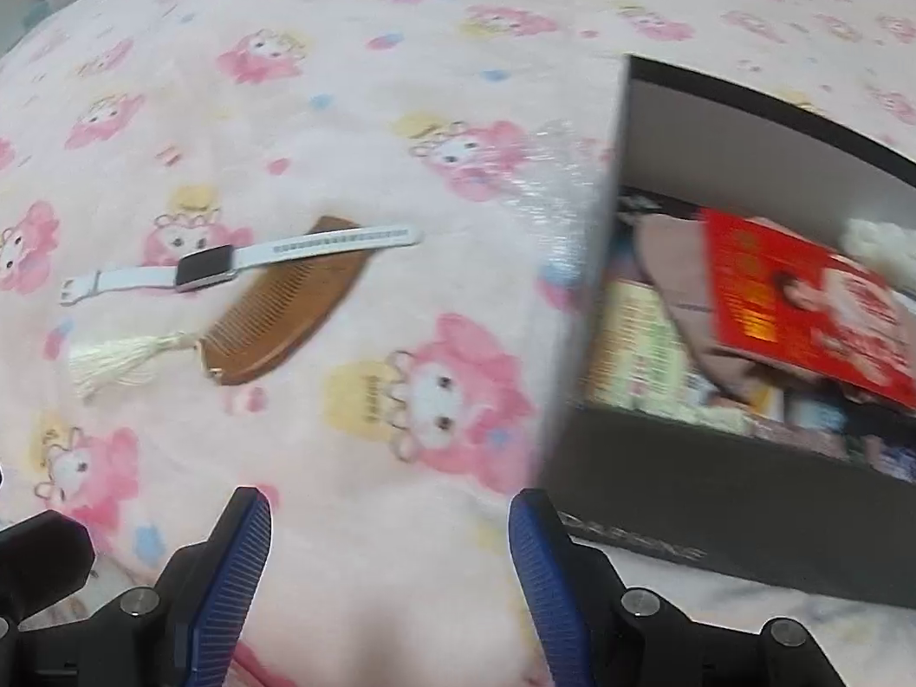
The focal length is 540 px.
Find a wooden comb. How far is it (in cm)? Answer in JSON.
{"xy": [291, 300], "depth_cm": 29.7}
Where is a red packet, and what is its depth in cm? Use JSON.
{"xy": [792, 303], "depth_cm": 20.5}
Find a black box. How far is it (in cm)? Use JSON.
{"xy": [643, 483], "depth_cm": 16.5}
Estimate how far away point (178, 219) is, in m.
0.341
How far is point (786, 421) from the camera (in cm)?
19.3
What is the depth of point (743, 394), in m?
0.201
